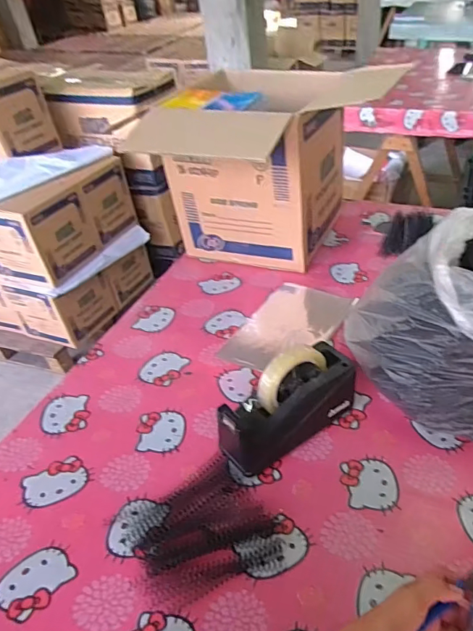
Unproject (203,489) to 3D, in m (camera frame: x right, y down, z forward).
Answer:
(-0.043, 0.234, 0.587)

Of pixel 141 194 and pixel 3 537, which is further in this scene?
pixel 141 194

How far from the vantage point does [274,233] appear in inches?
39.15

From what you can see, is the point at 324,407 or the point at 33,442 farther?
the point at 33,442

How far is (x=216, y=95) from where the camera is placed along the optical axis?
1103 mm

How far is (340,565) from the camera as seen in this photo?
474 mm

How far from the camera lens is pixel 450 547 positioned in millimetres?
466

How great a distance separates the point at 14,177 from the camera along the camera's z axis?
2.288 meters

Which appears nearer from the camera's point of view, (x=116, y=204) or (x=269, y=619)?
(x=269, y=619)

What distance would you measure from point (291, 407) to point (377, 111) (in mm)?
1840

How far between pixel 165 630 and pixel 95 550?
0.142 m

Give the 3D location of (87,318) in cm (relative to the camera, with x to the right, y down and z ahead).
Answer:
(-69.6, 4.5, 238.8)

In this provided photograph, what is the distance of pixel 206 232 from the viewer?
1.072 meters

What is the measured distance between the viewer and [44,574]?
0.532 m

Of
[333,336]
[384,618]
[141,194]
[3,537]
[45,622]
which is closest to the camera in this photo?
[384,618]

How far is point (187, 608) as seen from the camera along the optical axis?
1.522 feet

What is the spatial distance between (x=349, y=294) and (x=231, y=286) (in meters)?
0.251

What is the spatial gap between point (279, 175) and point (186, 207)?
237 millimetres

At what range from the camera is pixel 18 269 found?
7.160 ft

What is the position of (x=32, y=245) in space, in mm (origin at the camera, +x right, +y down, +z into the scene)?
(-794, -245, 2082)

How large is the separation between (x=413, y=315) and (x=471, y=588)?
0.336 m

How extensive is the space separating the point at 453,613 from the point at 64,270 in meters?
2.020

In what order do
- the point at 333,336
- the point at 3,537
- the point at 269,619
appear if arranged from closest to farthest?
the point at 269,619
the point at 3,537
the point at 333,336
